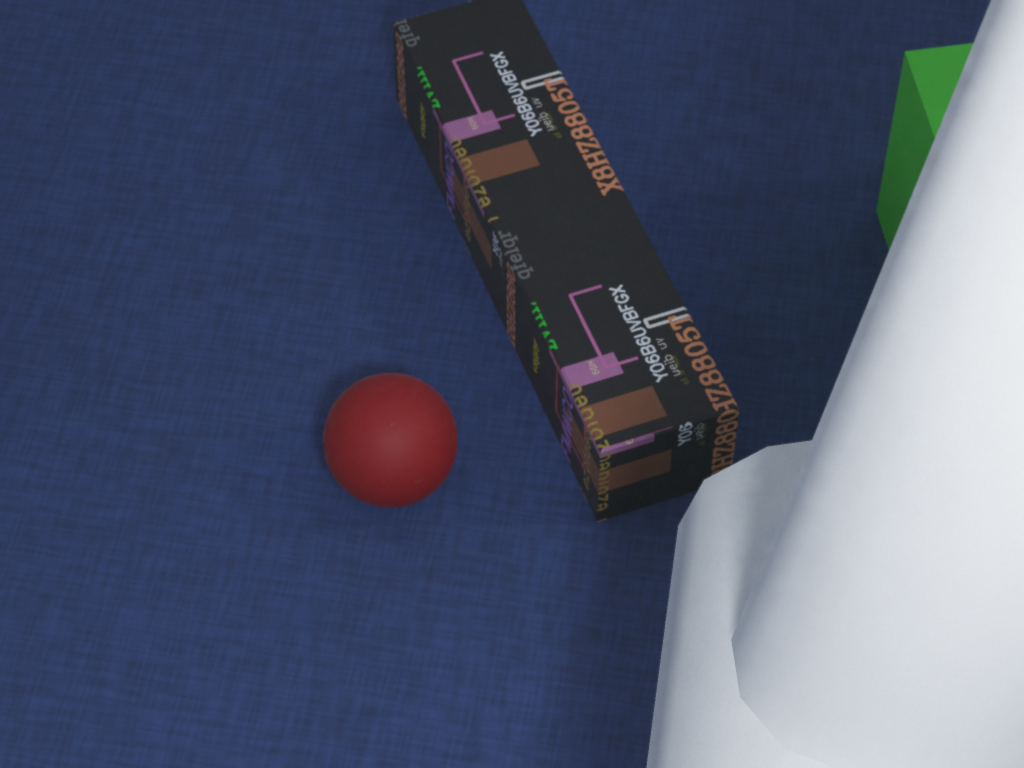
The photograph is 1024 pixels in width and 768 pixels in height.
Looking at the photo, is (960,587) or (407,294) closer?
(960,587)

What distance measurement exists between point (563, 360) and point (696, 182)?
11.7cm

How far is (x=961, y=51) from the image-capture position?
77.7 centimetres

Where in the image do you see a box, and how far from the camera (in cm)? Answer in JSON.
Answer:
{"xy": [563, 257], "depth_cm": 77.7}

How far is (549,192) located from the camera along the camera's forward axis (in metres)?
0.792

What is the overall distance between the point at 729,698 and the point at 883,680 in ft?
0.186

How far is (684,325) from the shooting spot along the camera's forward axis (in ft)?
2.500

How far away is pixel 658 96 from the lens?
0.867 m

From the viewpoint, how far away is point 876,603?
0.446 m

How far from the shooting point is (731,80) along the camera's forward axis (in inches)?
34.30

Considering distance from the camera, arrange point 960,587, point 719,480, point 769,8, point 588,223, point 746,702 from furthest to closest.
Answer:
1. point 769,8
2. point 588,223
3. point 719,480
4. point 746,702
5. point 960,587

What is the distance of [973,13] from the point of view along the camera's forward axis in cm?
89.0

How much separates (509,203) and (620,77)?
0.337ft

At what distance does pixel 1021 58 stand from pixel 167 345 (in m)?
0.487

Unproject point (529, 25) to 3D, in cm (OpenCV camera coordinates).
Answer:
(0.6, -11.6, 83.4)

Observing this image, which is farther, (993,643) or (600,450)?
(600,450)

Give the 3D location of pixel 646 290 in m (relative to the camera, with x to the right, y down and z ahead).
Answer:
(0.040, -0.028, 0.770)

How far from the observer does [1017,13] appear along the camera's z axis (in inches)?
13.97
